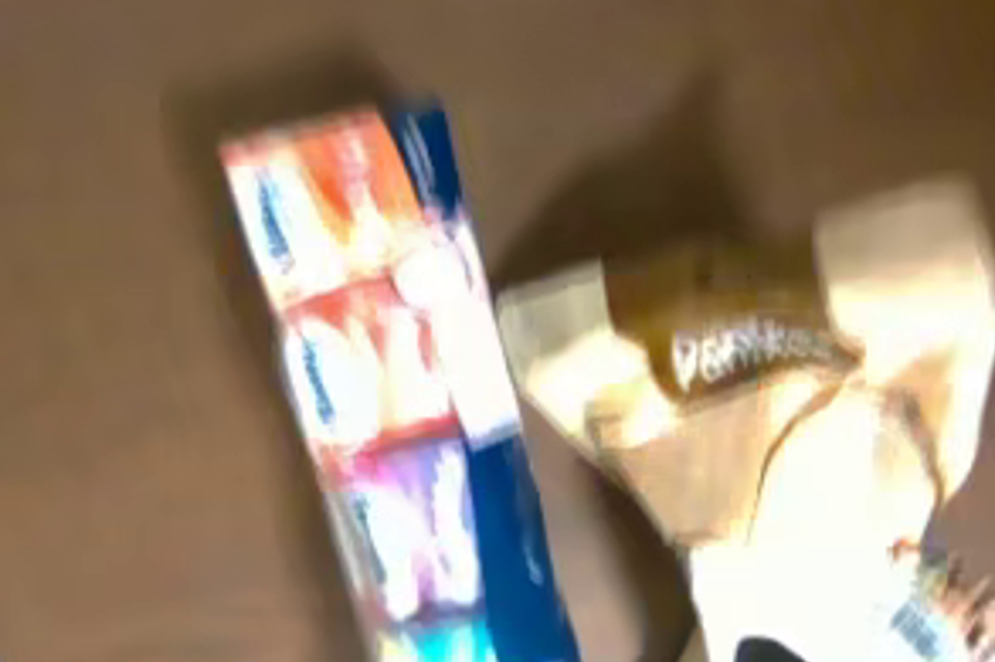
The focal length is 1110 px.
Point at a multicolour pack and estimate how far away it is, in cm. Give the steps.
Pixel: (344, 185)
Edge pixels: (340, 545), (534, 493)
Size in the image = √((534 - 340)² + (545 - 493)²) = 201 px
Real size ≈ 6.3 cm
Depth = focal length × real size / size in the image = 1110 × 6.3 / 201 = 34.8 cm
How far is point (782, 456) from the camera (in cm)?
35.2
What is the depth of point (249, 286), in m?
0.413
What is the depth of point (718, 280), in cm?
34.7
